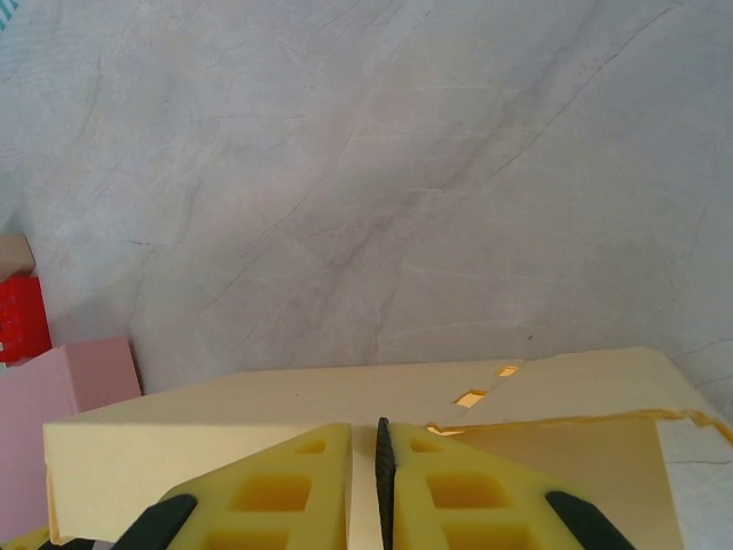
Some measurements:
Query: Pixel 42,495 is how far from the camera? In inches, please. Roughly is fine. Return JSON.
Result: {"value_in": 11}
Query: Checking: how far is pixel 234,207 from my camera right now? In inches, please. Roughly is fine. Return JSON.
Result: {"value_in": 10}
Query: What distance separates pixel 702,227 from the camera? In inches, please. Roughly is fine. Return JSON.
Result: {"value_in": 6}
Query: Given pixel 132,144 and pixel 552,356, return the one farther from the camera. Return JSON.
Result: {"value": "pixel 132,144"}
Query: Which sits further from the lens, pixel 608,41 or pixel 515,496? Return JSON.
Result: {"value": "pixel 608,41"}
